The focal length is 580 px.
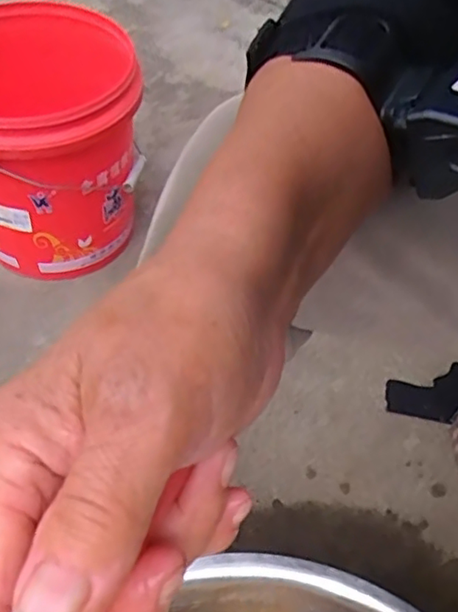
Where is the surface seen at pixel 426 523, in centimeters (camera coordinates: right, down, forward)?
(22.3, 24.8, 65.3)

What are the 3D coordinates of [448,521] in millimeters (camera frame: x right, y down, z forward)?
(249, 247, 658)

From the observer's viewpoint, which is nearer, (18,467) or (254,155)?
(18,467)

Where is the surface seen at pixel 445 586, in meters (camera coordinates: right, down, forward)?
(0.229, 0.299, 0.607)

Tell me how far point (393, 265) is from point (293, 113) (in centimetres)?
15.6

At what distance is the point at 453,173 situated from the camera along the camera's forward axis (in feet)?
0.74

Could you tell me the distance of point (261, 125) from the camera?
0.686 ft

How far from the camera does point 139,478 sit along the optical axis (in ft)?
0.38

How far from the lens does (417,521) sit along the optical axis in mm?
655

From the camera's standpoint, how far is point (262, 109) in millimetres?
220

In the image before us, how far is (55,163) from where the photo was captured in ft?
2.23

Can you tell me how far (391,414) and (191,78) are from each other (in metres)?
0.85

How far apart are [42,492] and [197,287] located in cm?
6.0

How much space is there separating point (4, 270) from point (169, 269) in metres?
0.76

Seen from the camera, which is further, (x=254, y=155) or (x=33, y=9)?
(x=33, y=9)

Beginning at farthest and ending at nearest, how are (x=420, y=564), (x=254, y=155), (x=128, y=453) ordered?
(x=420, y=564)
(x=254, y=155)
(x=128, y=453)

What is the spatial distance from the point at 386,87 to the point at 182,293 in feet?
0.50

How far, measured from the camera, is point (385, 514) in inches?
25.81

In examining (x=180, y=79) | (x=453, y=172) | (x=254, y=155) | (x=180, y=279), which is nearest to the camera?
(x=180, y=279)

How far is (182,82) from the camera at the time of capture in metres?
1.25

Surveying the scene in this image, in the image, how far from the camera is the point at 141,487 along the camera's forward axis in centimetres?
11.7

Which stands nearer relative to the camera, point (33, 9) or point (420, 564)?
point (420, 564)

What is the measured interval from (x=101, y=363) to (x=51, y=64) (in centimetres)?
85.5
